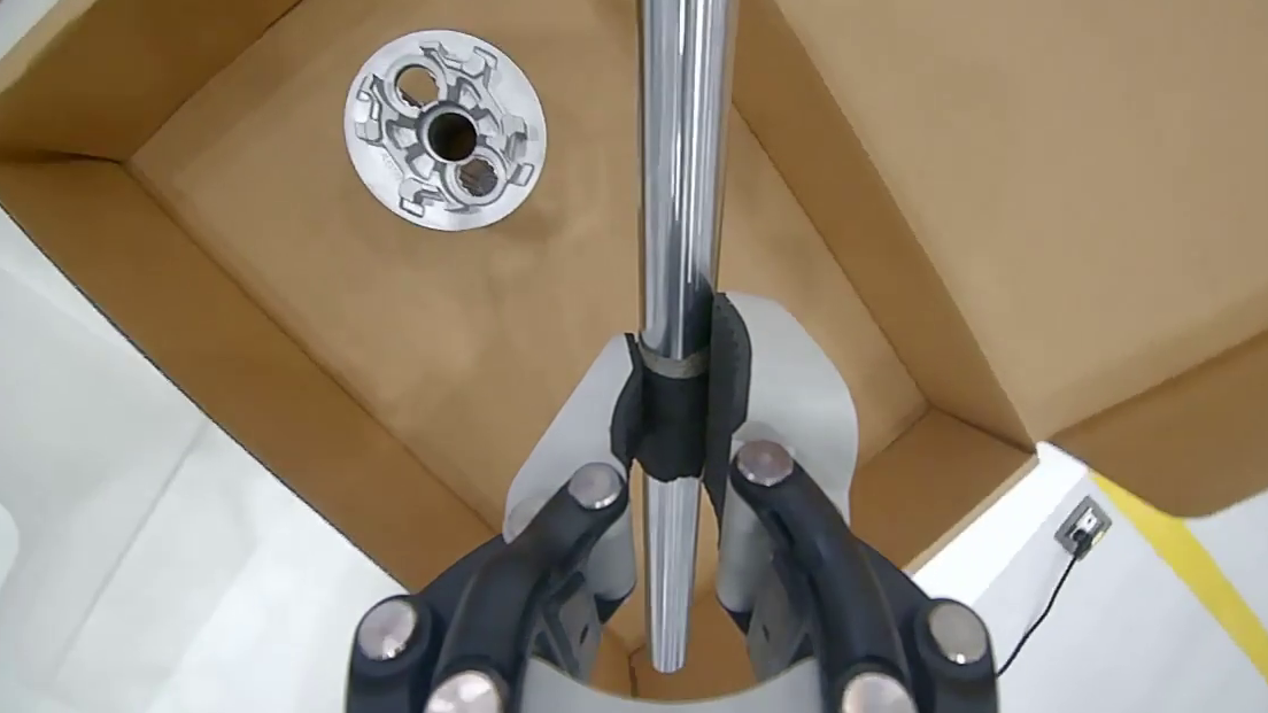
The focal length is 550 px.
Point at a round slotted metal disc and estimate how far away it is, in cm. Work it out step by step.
Pixel: (445, 121)
Edges: (445, 30), (445, 230)
Size in the image = 230 - 30 = 200 px
True size ≈ 5.9 cm
Distance from the camera = focal length * true size / size in the image = 550 * 5.9 / 200 = 16.2 cm
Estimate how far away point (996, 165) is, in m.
0.171
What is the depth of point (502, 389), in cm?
23.3
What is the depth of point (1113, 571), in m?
1.063
